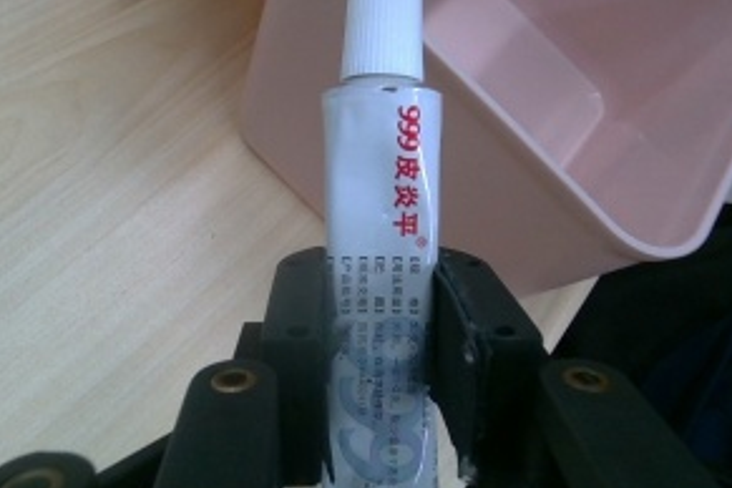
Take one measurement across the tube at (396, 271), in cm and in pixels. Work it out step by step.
Physical span: about 1.8 cm
Opposite edges: (330, 271), (433, 271)
Span in the image = 433 - 330 = 103 px
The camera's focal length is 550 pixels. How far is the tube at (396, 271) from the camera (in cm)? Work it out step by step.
Depth = focal length * physical span / span in the image = 550 * 1.8 / 103 = 9.6 cm
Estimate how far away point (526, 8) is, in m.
0.342
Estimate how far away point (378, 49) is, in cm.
9.8
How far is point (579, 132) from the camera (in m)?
0.334
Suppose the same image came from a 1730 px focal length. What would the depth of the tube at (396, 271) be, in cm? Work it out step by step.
Depth = focal length * physical span / span in the image = 1730 * 1.8 / 103 = 30.2 cm
